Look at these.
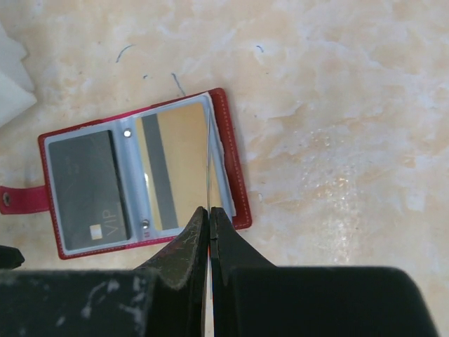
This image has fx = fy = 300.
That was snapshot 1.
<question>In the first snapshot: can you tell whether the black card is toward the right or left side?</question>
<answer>Left</answer>
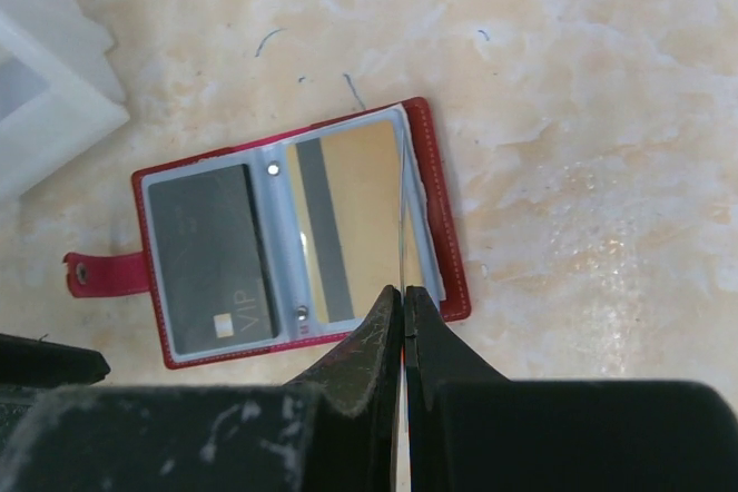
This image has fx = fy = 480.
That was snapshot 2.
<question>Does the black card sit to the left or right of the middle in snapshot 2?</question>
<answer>Left</answer>
